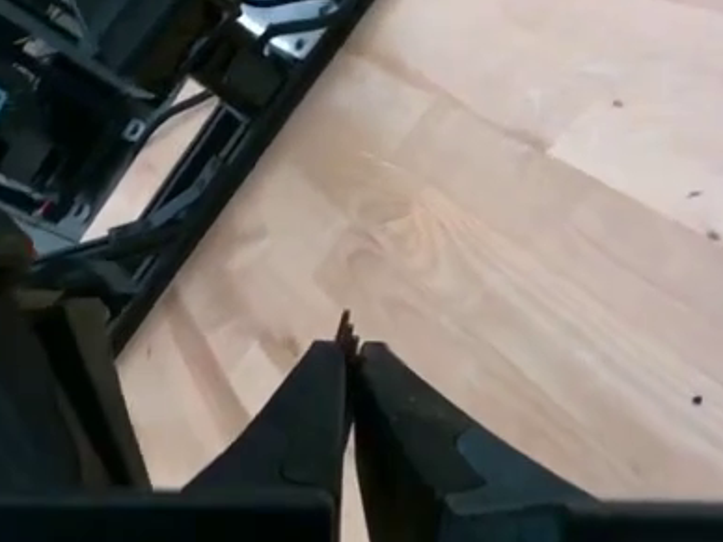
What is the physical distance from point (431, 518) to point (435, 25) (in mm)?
401

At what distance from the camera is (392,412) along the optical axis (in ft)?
0.254

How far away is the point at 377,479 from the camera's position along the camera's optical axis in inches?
3.25

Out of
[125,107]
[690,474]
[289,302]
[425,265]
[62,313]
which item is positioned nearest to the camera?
[62,313]

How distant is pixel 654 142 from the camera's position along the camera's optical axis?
0.979 ft

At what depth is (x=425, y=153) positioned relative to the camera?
37.8cm

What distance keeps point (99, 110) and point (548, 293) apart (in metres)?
2.459

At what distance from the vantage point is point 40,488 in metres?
0.105

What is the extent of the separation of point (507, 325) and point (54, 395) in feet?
0.774

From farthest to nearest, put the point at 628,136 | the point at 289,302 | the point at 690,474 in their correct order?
1. the point at 289,302
2. the point at 628,136
3. the point at 690,474

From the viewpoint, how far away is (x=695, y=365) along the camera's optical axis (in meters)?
0.257

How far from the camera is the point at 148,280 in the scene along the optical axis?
0.483 metres

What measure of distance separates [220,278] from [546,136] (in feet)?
0.823

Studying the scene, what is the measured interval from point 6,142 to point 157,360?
2241 millimetres

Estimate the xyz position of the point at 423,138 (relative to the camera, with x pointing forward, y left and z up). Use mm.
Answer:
(384, -38, 83)

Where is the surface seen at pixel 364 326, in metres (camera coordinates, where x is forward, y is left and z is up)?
(0.360, 0.000, -0.033)

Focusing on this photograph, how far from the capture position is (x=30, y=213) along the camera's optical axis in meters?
2.312

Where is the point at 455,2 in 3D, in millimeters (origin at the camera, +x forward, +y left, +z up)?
(409, -62, 179)

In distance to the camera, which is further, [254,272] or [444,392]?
[254,272]

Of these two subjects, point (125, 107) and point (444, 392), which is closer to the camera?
point (444, 392)

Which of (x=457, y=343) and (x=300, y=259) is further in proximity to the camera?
(x=300, y=259)

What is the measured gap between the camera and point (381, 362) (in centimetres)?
9.6

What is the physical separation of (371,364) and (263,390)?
0.309 m
